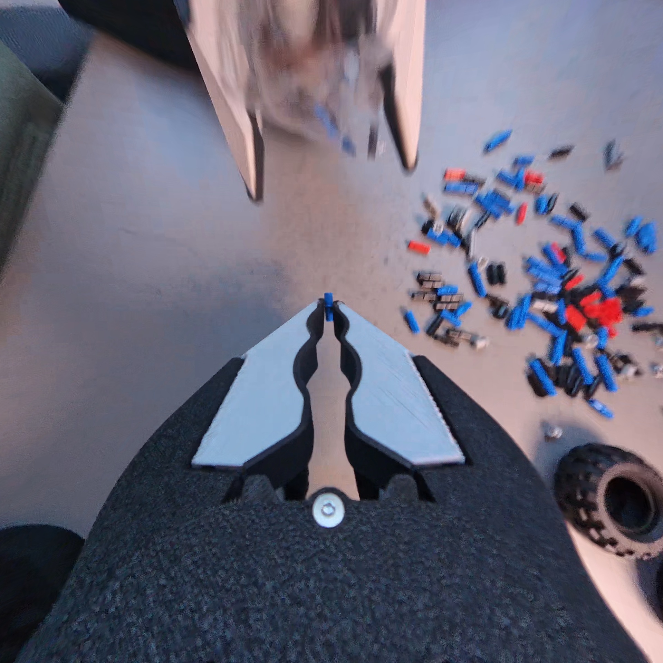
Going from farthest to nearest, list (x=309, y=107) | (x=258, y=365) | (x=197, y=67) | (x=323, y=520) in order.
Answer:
(x=197, y=67) > (x=309, y=107) > (x=258, y=365) > (x=323, y=520)

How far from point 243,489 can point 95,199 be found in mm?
245

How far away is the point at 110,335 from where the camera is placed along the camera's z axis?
18.2 cm

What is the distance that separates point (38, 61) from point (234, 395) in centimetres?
47.0

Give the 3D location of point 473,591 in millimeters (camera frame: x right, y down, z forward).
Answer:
(22, 39, 42)

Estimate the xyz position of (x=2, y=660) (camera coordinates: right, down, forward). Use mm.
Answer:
(-151, 150, 127)

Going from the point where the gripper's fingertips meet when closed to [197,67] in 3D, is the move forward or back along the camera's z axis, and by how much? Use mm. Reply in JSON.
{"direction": "forward", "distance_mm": 71}

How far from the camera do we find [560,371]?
18.5 cm

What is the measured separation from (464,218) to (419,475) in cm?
20.0

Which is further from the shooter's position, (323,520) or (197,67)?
(197,67)

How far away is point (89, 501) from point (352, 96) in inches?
9.82

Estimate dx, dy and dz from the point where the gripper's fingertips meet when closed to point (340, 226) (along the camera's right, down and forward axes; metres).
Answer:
(0.006, -0.063, 0.053)

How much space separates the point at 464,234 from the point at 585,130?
14.8 cm

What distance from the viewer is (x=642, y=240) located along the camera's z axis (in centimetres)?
20.8

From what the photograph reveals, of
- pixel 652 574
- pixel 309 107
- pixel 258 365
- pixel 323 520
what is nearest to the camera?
pixel 323 520

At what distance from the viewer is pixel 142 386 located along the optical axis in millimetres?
176

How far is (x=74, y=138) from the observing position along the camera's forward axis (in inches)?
8.26

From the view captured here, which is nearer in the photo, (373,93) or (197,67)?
(373,93)

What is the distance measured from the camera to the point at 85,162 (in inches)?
8.13

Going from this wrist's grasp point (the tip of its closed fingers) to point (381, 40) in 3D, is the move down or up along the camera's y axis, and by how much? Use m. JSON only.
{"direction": "up", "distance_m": 0.103}

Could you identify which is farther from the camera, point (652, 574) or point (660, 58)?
point (660, 58)

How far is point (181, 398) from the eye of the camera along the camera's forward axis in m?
0.175

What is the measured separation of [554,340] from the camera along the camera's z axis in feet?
0.634

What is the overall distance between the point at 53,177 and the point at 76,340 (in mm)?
126

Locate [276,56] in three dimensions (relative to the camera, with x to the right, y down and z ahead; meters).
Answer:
(-0.022, -0.112, 0.113)

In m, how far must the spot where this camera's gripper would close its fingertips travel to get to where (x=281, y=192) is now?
0.112

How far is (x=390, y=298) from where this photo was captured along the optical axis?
0.195m
